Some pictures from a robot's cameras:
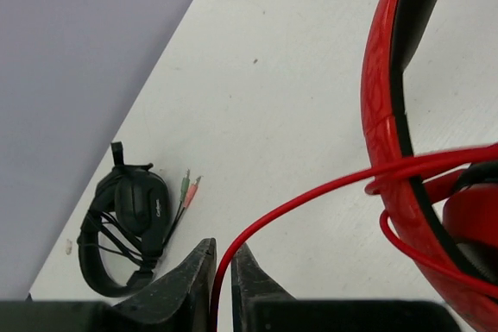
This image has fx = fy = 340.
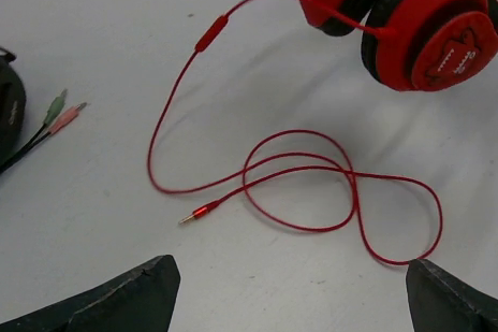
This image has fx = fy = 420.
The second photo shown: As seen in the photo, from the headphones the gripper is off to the left.
